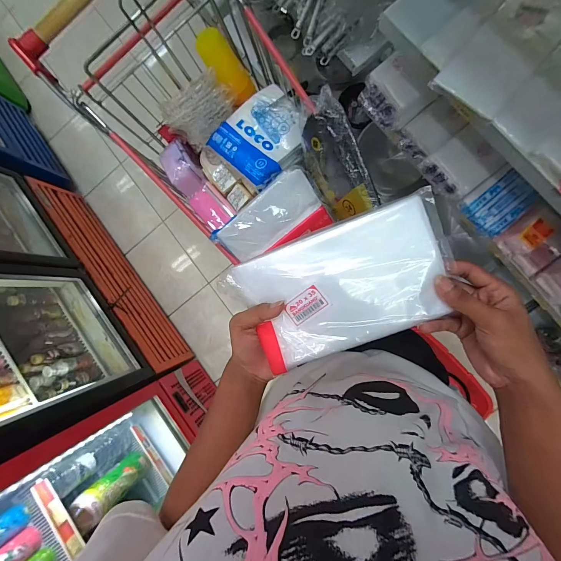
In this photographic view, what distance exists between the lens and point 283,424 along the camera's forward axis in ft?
0.993

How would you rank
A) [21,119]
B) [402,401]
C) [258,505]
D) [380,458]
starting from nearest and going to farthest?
[258,505], [380,458], [402,401], [21,119]

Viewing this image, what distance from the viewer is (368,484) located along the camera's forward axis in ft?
0.755

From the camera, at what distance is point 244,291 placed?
1.109ft

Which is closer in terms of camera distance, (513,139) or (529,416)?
(529,416)

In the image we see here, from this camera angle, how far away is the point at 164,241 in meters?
1.473

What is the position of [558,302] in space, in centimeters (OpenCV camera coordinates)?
(69.1, 5.5, 74.8)

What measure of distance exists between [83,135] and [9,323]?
1.029 m

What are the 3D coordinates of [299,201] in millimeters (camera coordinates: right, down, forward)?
(39, -161, 615)

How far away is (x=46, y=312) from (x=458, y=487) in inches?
48.07

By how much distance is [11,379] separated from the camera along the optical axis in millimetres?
804

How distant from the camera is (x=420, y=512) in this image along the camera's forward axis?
22.3 cm

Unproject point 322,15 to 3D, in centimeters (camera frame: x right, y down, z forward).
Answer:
(10.6, -66.4, 75.4)

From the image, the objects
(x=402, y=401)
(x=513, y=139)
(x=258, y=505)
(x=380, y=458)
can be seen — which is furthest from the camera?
(x=513, y=139)

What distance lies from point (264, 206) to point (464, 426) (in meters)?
0.486

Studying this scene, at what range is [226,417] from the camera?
36.0 centimetres

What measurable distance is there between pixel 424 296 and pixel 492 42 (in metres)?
0.559

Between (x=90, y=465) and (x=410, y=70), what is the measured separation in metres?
1.357

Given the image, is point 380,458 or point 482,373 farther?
point 482,373

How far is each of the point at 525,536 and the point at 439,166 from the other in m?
0.788

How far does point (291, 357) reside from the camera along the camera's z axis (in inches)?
13.36

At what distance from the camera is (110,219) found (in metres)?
1.566

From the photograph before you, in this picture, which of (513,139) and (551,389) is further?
(513,139)
